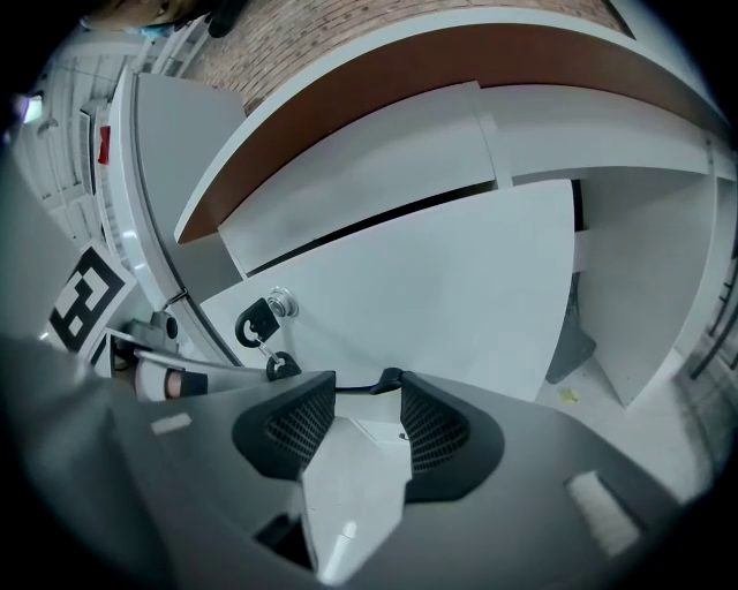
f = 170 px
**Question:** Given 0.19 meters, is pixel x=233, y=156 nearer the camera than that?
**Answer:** Yes

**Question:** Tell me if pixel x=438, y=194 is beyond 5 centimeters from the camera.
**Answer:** Yes

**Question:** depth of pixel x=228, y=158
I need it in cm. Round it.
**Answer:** Estimated at 8 centimeters.

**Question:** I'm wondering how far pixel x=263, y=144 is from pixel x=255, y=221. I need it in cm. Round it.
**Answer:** Close to 10 centimeters.

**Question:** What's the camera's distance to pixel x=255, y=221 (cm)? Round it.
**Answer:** 17 centimeters or so.

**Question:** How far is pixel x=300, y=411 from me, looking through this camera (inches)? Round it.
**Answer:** Roughly 3 inches from the viewpoint.

